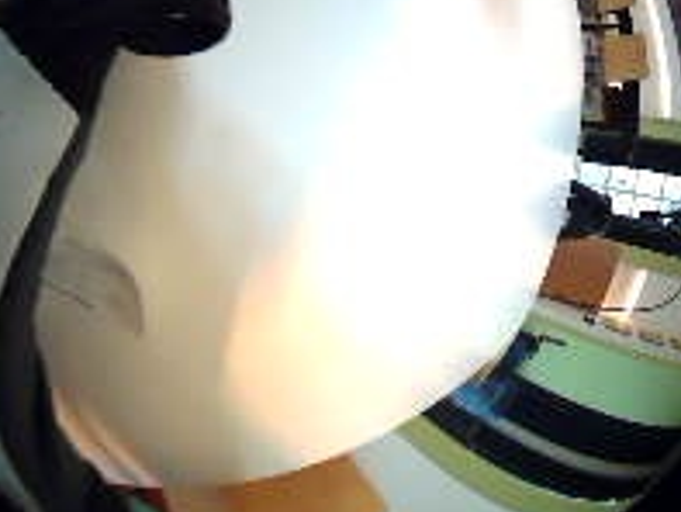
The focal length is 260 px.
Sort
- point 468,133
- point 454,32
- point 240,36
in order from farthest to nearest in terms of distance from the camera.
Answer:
point 468,133 → point 454,32 → point 240,36

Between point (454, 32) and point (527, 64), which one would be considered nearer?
point (454, 32)

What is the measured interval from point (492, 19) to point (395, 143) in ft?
0.419

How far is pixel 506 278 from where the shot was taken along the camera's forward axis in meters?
0.250

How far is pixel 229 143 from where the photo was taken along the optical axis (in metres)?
0.063

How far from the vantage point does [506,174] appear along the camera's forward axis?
0.174 metres

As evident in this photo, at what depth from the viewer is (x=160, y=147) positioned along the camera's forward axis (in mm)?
54

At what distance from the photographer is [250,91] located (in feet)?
0.194

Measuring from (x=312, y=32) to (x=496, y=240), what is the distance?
0.200 metres

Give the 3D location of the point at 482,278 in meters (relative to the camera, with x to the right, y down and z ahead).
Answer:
(0.115, 0.023, 0.206)

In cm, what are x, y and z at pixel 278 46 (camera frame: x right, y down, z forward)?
(-1.7, -5.9, 5.7)

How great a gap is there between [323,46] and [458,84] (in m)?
0.082

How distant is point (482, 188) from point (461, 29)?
97mm

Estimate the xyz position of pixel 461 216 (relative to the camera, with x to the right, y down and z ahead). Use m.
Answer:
(0.072, -0.020, 0.150)

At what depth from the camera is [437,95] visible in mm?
101

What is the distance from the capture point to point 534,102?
7.01 inches

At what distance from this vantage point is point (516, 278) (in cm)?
27.7

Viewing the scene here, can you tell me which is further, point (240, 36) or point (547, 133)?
point (547, 133)

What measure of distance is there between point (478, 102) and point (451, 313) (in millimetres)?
144

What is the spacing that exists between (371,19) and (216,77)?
6.2 cm

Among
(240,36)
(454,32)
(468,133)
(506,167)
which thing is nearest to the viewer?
(240,36)

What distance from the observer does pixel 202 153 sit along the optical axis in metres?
0.060

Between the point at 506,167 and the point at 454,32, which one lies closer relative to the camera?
the point at 454,32
